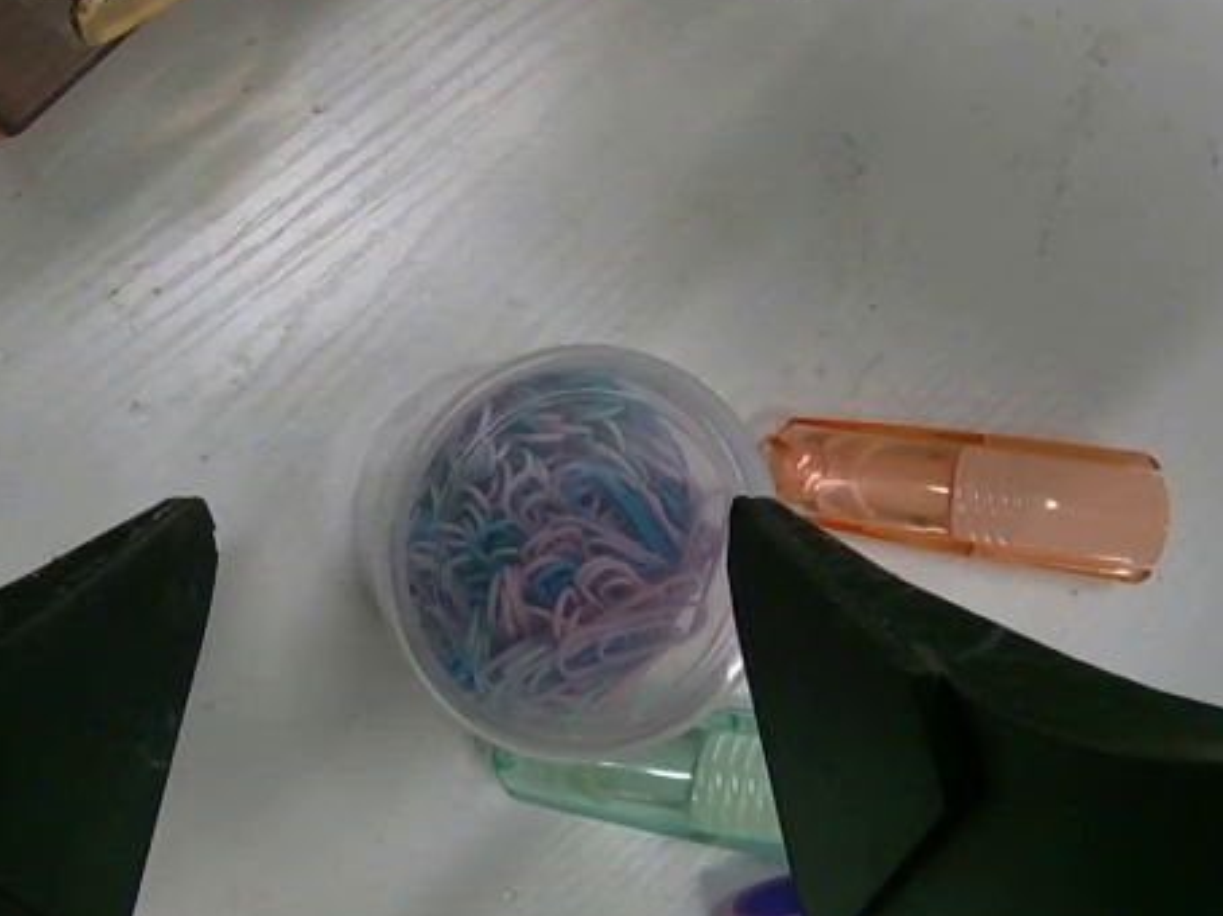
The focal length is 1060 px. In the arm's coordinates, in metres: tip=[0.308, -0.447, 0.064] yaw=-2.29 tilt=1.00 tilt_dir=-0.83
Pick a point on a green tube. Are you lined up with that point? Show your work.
Green tube: at (696, 788)
Spot straight below the gripper: (457, 520)
Offset right in the image ≈ 0.048 m
Offset up in the image ≈ -0.050 m
Image right, in the arm's axes = (cos(yaw), sin(yaw)) = (cos(-2.29), sin(-2.29)) = (-0.659, -0.752)
Image up, in the arm's axes = (-sin(yaw), cos(yaw)) = (0.752, -0.659)
Move = offset right * image right + offset up * image up = 0.048 * (-0.659, -0.752) + (-0.050) * (0.752, -0.659) = (-0.069, -0.003) m
Target = tip + move = (0.308, -0.447) + (-0.069, -0.003) = (0.239, -0.450) m
Length of the move = sqrt((-0.069)^2 + (-0.003)^2) = 0.069 m
Lined up (within 0.02 m)? 0.069 >= 0.02, so no
